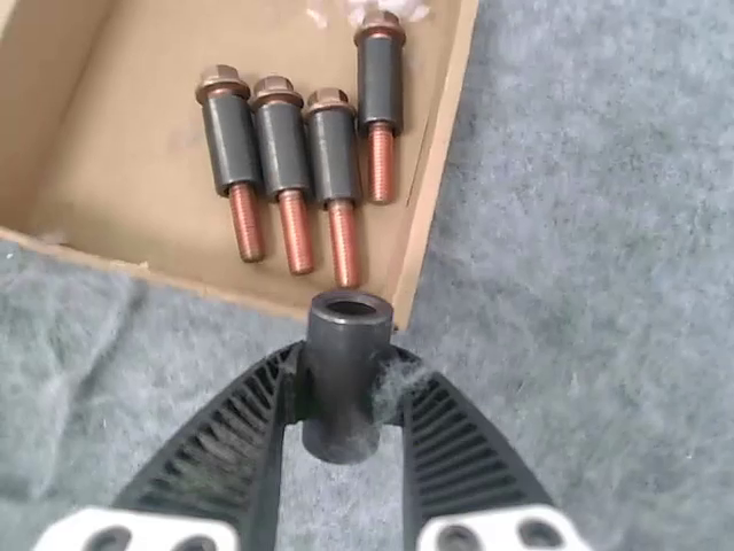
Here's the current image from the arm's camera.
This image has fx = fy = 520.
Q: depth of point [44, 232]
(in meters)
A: 0.206 m
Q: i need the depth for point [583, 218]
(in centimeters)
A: 21.1 cm
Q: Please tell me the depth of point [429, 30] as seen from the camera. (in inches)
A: 9.0 in
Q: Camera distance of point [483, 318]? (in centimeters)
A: 19.7 cm
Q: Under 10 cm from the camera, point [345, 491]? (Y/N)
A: N
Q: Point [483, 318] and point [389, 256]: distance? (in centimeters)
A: 4.4 cm
